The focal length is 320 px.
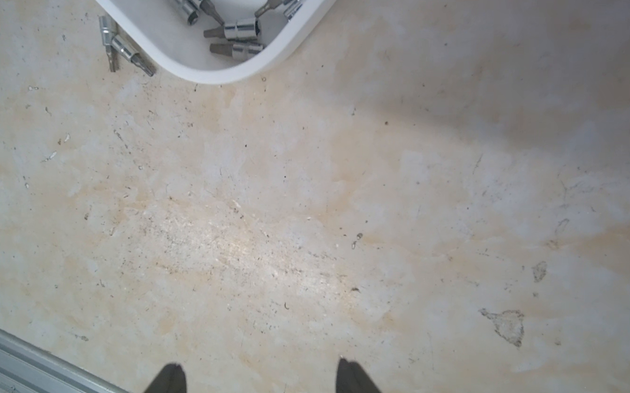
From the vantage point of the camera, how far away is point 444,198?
20.9cm

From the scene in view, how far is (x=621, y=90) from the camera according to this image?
0.614 feet

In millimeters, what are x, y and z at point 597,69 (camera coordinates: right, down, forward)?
(140, -61, 186)

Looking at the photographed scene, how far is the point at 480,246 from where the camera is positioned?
213 millimetres

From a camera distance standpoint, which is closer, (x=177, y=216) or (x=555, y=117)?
(x=555, y=117)

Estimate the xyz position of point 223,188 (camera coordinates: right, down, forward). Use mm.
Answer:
(-68, -5, 223)

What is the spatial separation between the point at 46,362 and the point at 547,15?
18.54 inches

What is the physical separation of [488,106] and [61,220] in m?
0.331

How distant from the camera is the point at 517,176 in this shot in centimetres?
20.2

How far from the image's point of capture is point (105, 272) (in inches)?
10.00

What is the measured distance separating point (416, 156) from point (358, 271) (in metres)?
0.080

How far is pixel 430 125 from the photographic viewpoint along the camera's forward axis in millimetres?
200

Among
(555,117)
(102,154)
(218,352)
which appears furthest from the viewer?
(218,352)

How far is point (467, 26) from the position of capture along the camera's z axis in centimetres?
18.6

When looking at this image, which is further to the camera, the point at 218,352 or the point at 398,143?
the point at 218,352

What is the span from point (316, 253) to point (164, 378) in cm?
15.2

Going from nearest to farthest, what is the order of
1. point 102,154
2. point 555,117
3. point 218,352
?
1. point 555,117
2. point 102,154
3. point 218,352

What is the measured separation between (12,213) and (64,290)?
8.4cm

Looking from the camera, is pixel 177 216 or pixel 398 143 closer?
pixel 398 143

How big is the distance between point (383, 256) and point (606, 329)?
12.6 cm

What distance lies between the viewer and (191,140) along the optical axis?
218 millimetres

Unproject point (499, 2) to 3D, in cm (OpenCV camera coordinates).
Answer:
(9.4, -9.5, 18.2)

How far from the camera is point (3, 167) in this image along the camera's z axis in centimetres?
24.5
